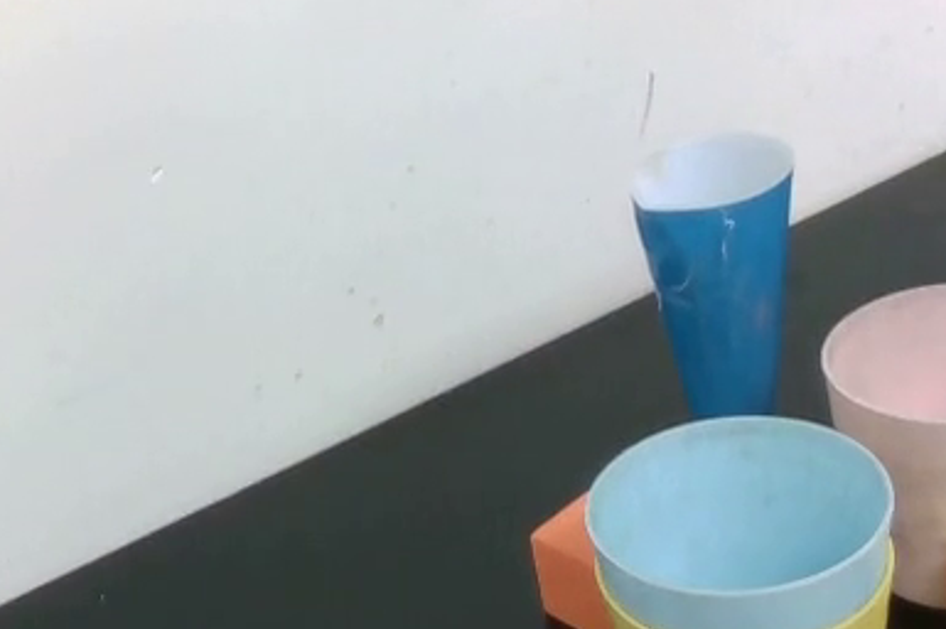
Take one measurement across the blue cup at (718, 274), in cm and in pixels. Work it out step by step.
Real size: about 4.5 cm
Edge pixels: (652, 270), (782, 279)
Size in pixels = sqrt((782 - 652)^2 + (279 - 270)^2) = 130 px
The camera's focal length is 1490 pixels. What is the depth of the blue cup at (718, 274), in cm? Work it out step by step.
Depth = focal length * real size / size in pixels = 1490 * 4.5 / 130 = 51.6 cm
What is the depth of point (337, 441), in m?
0.717
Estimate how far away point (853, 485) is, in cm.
42.5
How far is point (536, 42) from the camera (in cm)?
67.7
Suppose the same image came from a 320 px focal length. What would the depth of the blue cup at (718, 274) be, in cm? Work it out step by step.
Depth = focal length * real size / size in pixels = 320 * 4.5 / 130 = 11.1 cm
